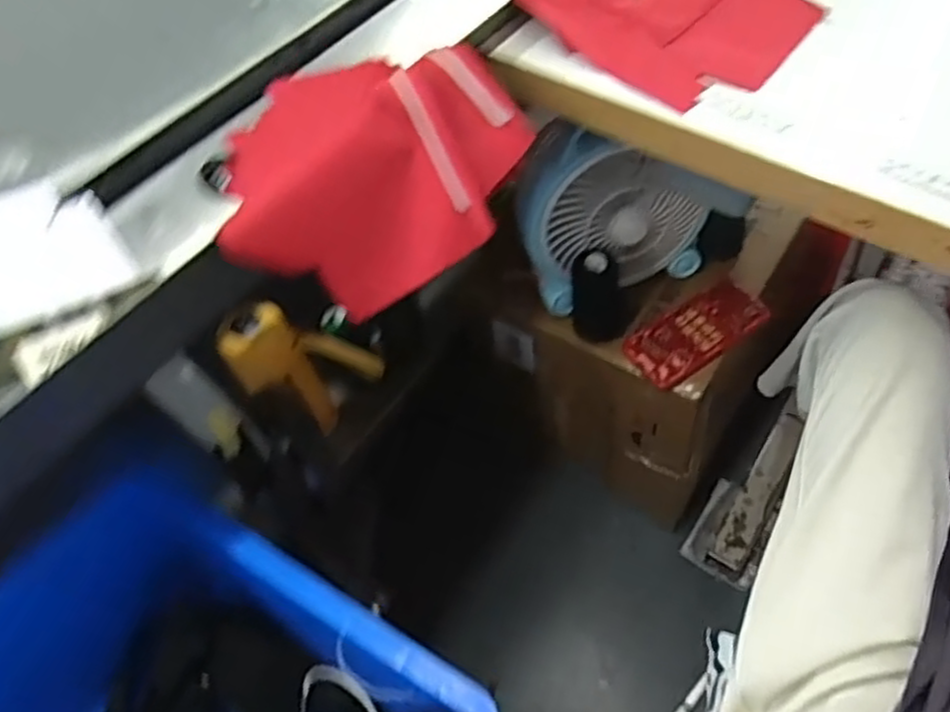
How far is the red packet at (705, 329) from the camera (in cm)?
81.4
